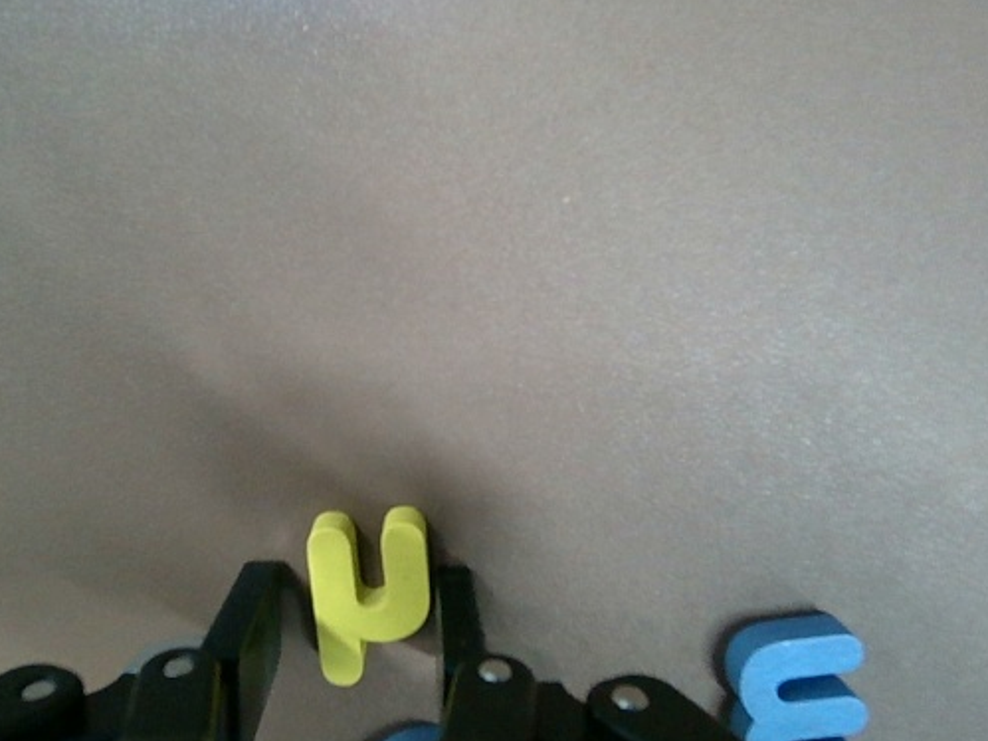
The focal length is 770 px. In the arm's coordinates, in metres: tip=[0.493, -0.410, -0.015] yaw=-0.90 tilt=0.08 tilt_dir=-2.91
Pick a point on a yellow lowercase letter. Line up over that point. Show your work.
Yellow lowercase letter: pixel (365, 595)
Spot straight below the gripper: (356, 631)
Error right in the image ≈ 0.003 m
Error up in the image ≈ 0.015 m
Image right, in the arm's axes = (cos(yaw), sin(yaw)) = (cos(-0.90), sin(-0.90)) = (0.622, -0.783)
Image up, in the arm's axes = (-sin(yaw), cos(yaw)) = (0.783, 0.622)
Move = error right × image right + error up × image up = 0.003 × (0.622, -0.783) + 0.015 × (0.783, 0.622) = (0.014, 0.007) m
Target = tip + move = (0.493, -0.410) + (0.014, 0.007) = (0.507, -0.403) m
Length of the move = √(0.014² + 0.007²) = 0.016 m
Lined up before moving (within 0.02 m)? 0.016 < 0.02, so yes
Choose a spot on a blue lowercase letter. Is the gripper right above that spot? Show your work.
Blue lowercase letter: pixel (794, 706)
Spot straight below the gripper: (356, 631)
Error right in the image ≈ 0.087 m
Error up in the image ≈ -0.008 m
Image right, in the arm's axes = (cos(yaw), sin(yaw)) = (cos(-0.90), sin(-0.90)) = (0.622, -0.783)
Image up, in the arm's axes = (-sin(yaw), cos(yaw)) = (0.783, 0.622)
Move = error right × image right + error up × image up = 0.087 × (0.622, -0.783) + (-0.008) × (0.783, 0.622) = (0.048, -0.073) m
Target = tip + move = (0.493, -0.410) + (0.048, -0.073) = (0.541, -0.483) m
Length of the move = √(0.048² + (-0.073)²) = 0.087 m
Lined up (within 0.02 m)? 0.087 ≥ 0.02, so no
